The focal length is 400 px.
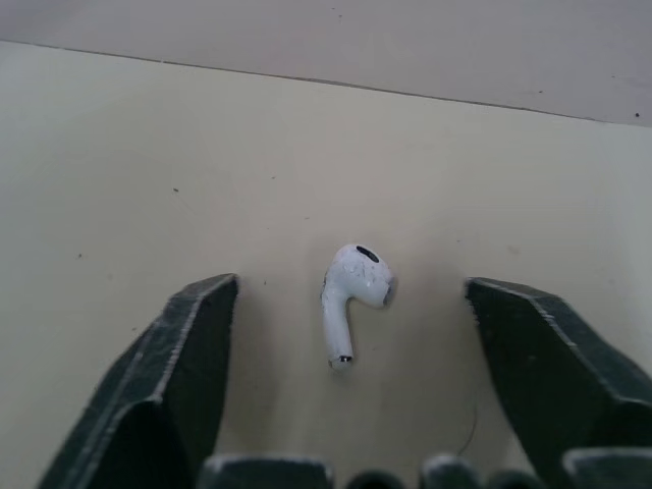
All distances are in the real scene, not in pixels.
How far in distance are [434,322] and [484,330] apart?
0.039ft

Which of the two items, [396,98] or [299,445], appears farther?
[396,98]

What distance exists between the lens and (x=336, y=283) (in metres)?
0.098

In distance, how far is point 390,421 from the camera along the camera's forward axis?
0.090 meters

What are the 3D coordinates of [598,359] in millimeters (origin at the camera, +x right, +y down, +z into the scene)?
(43, 18, 63)

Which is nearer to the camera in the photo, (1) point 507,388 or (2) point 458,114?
(1) point 507,388

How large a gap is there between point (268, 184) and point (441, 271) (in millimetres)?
56

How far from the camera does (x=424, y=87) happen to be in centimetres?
13.8

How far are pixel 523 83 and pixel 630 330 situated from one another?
89 mm

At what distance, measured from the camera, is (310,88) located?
141 millimetres

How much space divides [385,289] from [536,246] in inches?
1.73

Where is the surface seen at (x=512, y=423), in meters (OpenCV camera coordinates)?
(0.037, 0.035, 0.078)

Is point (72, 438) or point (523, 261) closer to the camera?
point (72, 438)

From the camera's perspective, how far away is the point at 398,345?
98 millimetres

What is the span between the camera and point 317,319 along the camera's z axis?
0.100 m

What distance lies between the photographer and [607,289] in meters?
0.100

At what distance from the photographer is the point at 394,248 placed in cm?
10.8

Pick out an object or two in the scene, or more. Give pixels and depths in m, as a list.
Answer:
- white earbud (354, 287): 0.097 m
